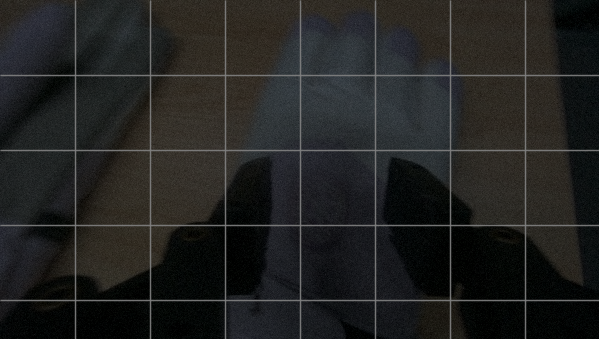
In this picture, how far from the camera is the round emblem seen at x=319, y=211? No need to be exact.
12 centimeters
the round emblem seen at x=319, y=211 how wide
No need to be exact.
2 centimeters
